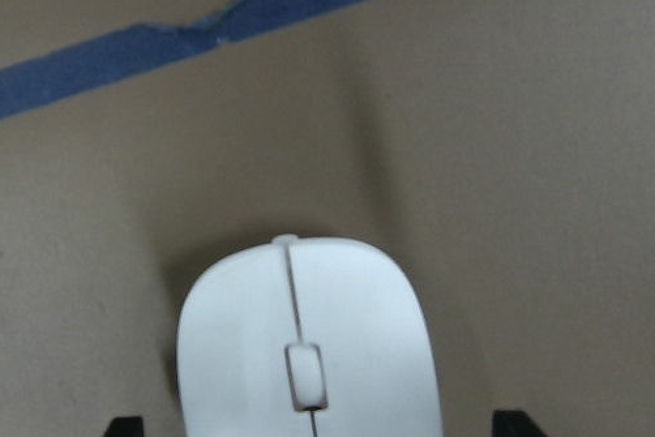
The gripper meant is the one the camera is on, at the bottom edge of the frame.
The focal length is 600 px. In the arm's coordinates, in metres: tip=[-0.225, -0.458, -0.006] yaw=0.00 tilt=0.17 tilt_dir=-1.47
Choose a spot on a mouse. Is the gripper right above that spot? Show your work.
Mouse: at (309, 388)
Going straight down, the gripper lands at: (316, 433)
Gap right in the image ≈ -0.004 m
Gap up in the image ≈ 0.027 m
Image right, in the arm's axes = (cos(yaw), sin(yaw)) = (cos(0.00), sin(0.00)) = (1.000, 0.000)
Image up, in the arm's axes = (-sin(yaw), cos(yaw)) = (0.000, 1.000)
Move = gap right × image right + gap up × image up = -0.004 × (1.000, 0.000) + 0.027 × (0.000, 1.000) = (-0.004, 0.027) m
New position = tip + move = (-0.225, -0.458) + (-0.004, 0.027) = (-0.229, -0.431) m
Length of the move = √((-0.004)² + 0.027²) = 0.027 m
Lined up (within 0.02 m)? 0.027 ≥ 0.02, so no
